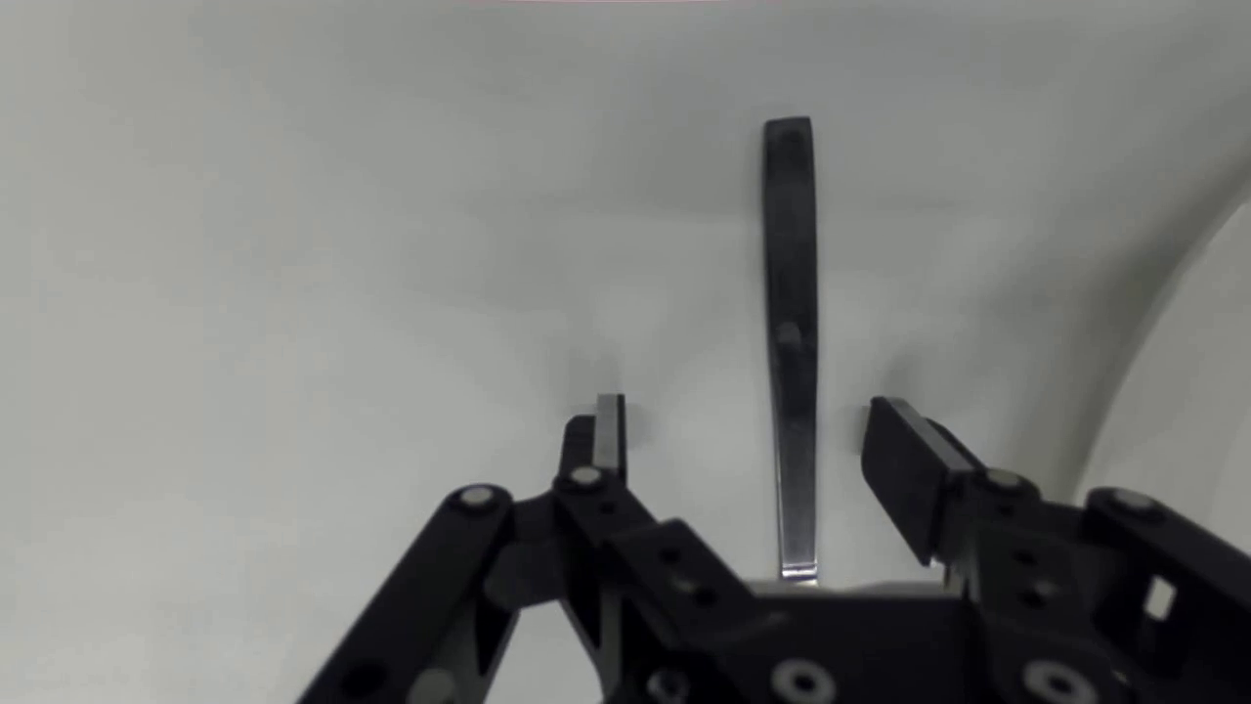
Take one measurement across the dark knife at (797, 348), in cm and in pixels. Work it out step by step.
Actual size ≈ 1.2 cm
Opposite edges: (767, 349), (817, 348)
Size in the image = √((817 − 767)² + (349 − 348)²) = 50 px
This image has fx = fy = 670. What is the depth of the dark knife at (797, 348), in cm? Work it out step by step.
Distance = focal length × actual size / size in the image = 670 × 1.2 / 50 = 16.1 cm
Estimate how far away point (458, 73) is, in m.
0.143
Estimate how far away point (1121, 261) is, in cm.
14.9
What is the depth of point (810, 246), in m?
0.150
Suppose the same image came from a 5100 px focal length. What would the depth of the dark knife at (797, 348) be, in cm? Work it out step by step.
Distance = focal length × actual size / size in the image = 5100 × 1.2 / 50 = 122.4 cm
